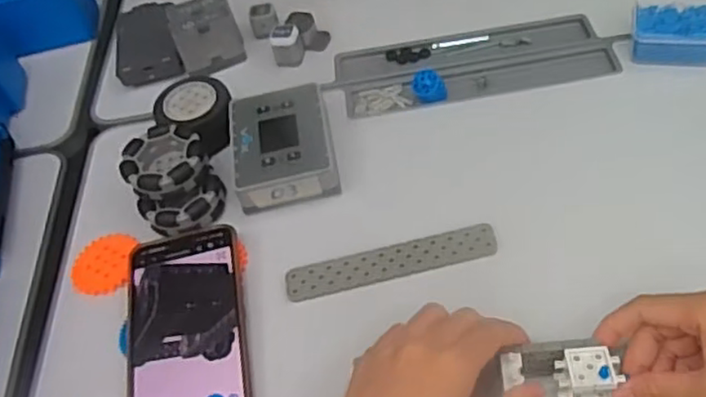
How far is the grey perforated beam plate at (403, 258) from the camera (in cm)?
45.7
